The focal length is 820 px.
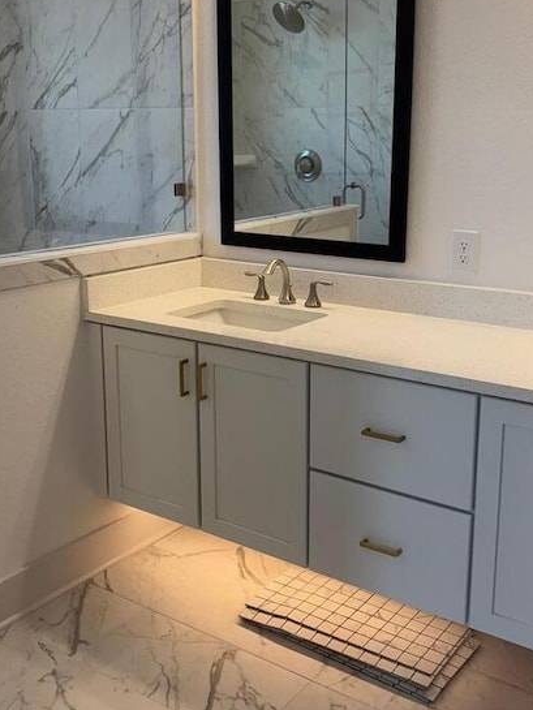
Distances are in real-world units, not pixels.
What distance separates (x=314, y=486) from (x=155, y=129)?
1.44 meters

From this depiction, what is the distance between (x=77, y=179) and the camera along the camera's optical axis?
295 cm

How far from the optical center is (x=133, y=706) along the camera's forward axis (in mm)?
2113

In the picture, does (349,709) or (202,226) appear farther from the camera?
(202,226)

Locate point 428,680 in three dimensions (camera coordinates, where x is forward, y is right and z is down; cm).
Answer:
(216, 42, 84)

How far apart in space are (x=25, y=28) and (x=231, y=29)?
0.76 m

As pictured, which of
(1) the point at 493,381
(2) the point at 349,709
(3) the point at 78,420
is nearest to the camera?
(1) the point at 493,381

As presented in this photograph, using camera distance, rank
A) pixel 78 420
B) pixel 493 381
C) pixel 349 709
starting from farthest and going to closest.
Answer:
1. pixel 78 420
2. pixel 349 709
3. pixel 493 381

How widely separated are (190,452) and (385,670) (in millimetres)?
782

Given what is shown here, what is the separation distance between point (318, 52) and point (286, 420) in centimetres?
114

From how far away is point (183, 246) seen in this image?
110 inches

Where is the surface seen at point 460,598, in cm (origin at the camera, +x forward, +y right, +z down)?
(192, 45, 56)

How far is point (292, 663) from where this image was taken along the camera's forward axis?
89.6 inches

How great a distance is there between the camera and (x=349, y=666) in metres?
2.26

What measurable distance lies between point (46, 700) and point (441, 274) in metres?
1.56

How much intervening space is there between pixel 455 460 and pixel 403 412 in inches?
6.3

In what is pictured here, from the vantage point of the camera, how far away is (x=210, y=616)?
2.48 metres

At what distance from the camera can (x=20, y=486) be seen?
2.45m

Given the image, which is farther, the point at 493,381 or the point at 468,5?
the point at 468,5

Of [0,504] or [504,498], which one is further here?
[0,504]

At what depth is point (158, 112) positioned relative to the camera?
283 cm

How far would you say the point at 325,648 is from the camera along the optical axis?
231 cm

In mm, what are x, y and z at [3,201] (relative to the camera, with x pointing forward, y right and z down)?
(2877, -934, -546)
